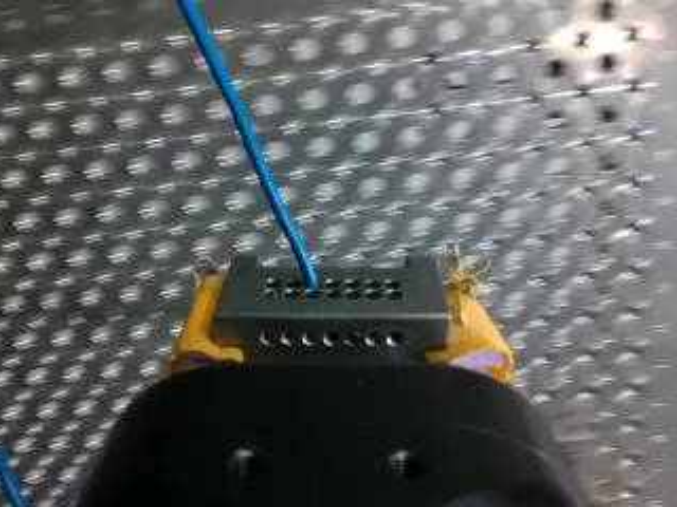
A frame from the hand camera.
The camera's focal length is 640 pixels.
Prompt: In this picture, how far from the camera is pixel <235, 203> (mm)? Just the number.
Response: 307

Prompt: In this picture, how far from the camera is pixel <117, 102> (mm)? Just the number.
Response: 296

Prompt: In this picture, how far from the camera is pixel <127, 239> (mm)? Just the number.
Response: 316

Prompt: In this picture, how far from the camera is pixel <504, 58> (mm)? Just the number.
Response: 280

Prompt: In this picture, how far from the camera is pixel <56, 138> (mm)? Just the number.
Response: 303

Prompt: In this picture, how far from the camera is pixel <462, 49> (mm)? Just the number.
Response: 280

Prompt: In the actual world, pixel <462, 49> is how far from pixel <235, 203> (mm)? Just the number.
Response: 125

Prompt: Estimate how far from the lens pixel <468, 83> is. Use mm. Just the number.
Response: 284

